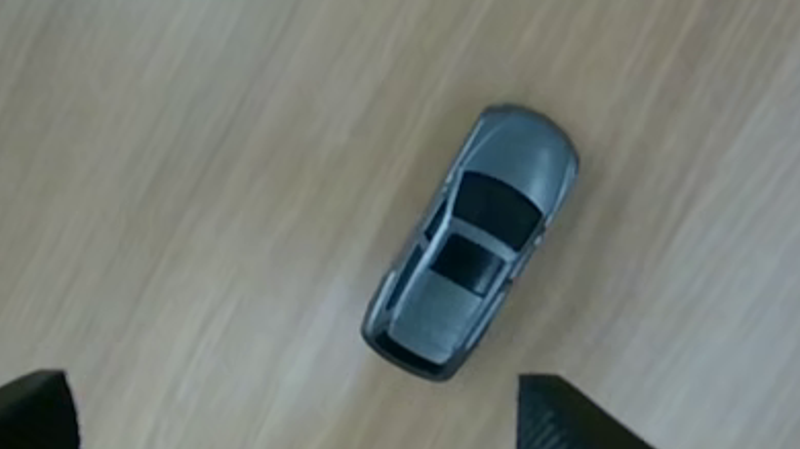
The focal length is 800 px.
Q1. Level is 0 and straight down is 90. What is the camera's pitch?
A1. 80 deg

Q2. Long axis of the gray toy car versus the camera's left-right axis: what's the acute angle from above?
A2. 60 deg

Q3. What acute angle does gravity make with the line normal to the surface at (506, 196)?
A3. 21 deg

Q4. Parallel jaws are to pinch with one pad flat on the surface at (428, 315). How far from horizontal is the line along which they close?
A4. 84 deg

